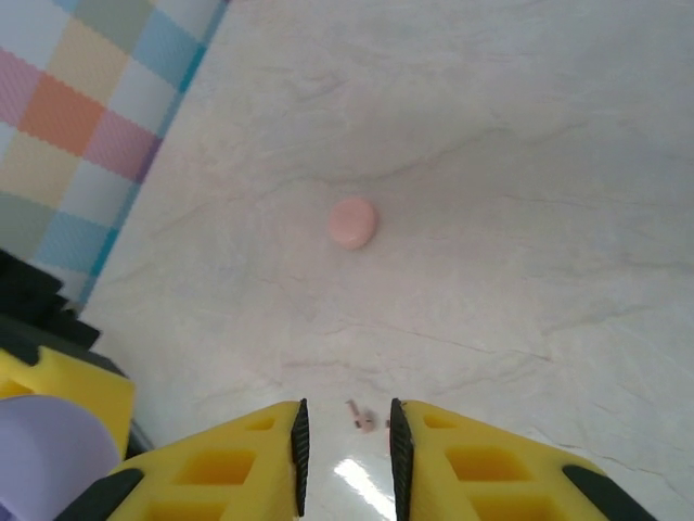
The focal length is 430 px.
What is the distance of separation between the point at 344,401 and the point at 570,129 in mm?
280

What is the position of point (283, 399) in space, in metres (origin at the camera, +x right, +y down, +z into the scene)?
(-0.055, 0.129, 0.399)

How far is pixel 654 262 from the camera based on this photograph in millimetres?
266

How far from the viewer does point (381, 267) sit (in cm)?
37.9

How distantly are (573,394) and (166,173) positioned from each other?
0.59 meters

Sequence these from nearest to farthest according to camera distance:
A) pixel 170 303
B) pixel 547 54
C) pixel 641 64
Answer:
pixel 641 64
pixel 547 54
pixel 170 303

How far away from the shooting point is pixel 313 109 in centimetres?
49.0

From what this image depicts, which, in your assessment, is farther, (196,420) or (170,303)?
(170,303)

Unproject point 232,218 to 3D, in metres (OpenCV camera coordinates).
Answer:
(-0.133, -0.053, 0.518)

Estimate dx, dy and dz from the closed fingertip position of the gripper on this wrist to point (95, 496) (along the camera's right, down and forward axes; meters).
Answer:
(-0.034, -0.004, -0.036)

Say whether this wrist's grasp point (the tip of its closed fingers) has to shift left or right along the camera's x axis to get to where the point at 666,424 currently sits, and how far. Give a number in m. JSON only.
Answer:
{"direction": "right", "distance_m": 0.184}

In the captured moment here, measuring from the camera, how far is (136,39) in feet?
2.15

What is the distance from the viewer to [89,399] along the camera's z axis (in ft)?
0.39

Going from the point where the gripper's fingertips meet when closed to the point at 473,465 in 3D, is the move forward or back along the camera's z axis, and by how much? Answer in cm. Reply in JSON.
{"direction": "back", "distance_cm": 2.3}

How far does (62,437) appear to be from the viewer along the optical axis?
87 mm

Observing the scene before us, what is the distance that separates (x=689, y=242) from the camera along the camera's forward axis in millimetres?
259

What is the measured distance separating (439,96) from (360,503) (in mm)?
356

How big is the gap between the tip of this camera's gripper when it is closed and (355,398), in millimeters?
276

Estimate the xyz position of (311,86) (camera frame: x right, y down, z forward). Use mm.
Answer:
(-36, -208, 503)

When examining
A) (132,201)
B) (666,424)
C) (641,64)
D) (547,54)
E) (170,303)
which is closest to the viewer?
(666,424)

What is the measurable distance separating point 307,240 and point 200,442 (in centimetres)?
37.1

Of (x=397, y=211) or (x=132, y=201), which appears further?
(x=132, y=201)

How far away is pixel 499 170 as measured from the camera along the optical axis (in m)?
0.34

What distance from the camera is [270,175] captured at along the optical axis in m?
0.50

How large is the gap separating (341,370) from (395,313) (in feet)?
0.23

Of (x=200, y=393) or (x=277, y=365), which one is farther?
(x=200, y=393)

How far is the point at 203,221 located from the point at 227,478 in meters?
0.51
